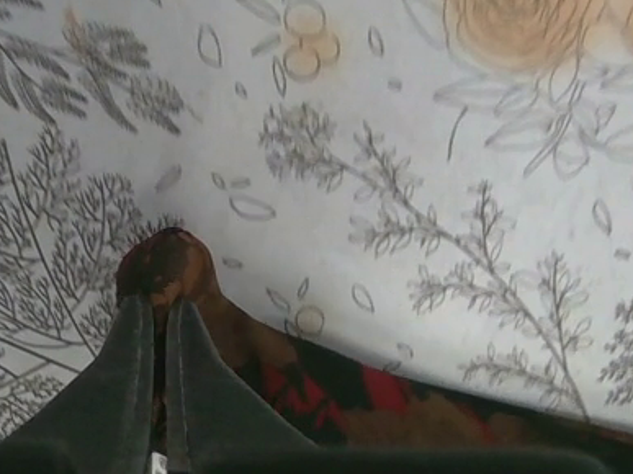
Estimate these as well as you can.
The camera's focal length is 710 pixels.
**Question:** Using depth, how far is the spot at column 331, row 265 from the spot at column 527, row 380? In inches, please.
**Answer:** ~2.4 inches

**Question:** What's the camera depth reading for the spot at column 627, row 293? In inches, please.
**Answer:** ~7.7 inches

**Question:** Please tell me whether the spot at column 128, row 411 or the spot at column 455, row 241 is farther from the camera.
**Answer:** The spot at column 455, row 241

